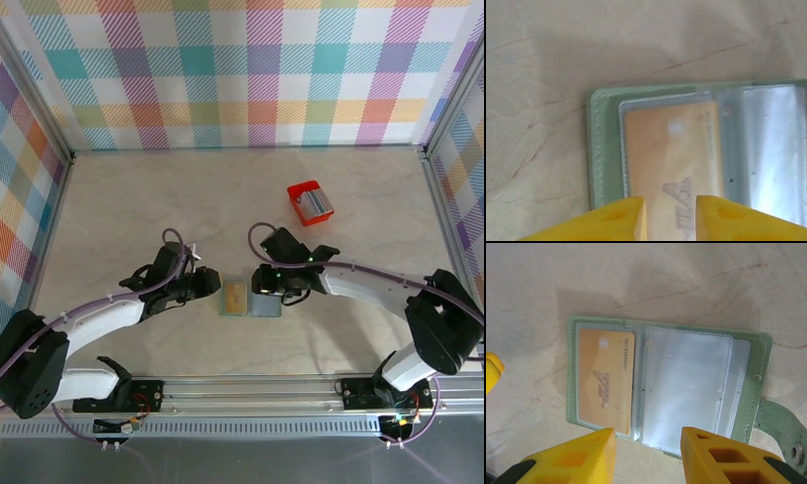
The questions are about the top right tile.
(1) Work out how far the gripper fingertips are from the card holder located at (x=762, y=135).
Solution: Roughly 0.12 m
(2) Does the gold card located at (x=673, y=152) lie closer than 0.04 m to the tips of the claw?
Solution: No
